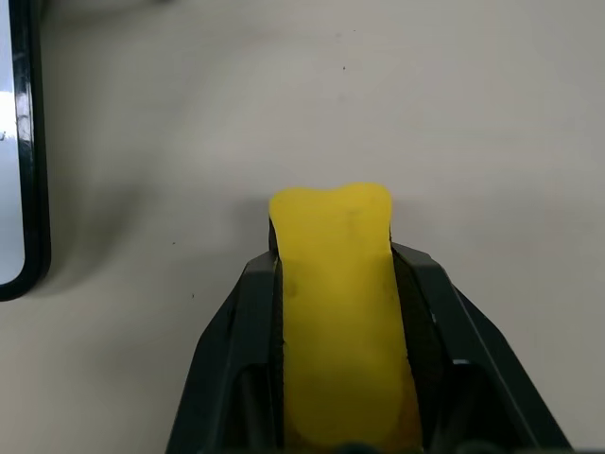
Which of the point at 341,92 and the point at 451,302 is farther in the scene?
the point at 341,92

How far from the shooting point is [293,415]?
0.073 m

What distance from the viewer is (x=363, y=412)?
0.073 meters

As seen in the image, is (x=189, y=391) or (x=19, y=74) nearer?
(x=189, y=391)

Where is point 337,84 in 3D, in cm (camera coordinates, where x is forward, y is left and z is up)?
(13.8, -1.5, 5.3)

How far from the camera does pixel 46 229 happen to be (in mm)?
93

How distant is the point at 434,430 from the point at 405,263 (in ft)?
0.108

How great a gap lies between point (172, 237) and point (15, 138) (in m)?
0.045

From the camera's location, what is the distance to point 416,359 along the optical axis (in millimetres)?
72

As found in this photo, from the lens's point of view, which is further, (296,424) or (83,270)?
(83,270)

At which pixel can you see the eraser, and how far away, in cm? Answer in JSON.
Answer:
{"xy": [340, 312], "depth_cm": 8.3}

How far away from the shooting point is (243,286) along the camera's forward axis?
74mm

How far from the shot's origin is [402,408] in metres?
0.072

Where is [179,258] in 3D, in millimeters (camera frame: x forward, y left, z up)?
(106, 34, -9)

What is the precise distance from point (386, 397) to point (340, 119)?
92mm

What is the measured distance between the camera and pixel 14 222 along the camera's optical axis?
3.44 inches

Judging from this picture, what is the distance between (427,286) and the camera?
0.073 metres

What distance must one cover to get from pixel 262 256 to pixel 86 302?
0.161 ft
